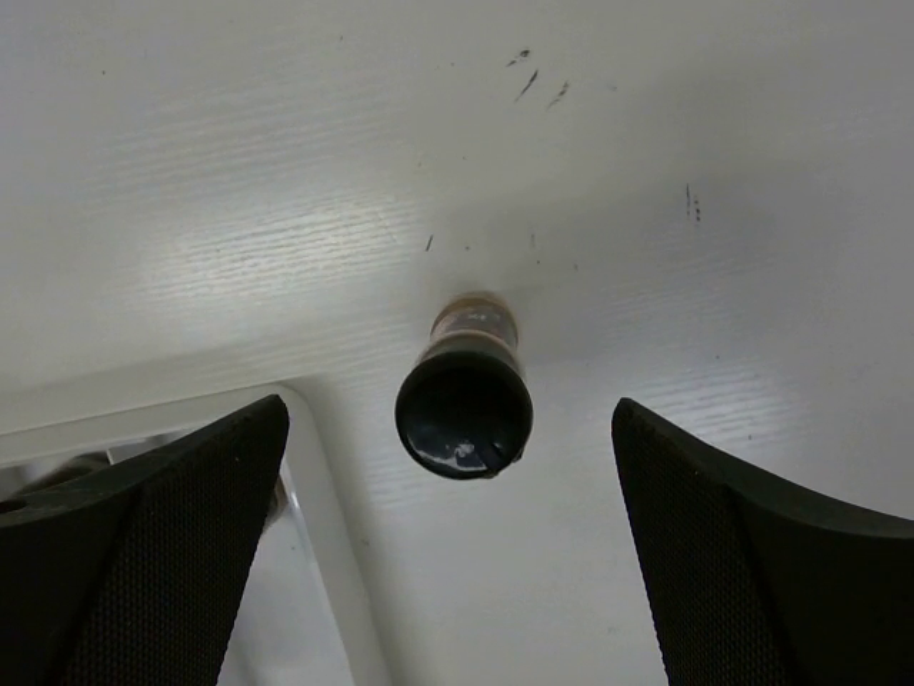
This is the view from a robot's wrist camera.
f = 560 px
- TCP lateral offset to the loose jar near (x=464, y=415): right 4 mm
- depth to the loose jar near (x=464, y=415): 162 mm
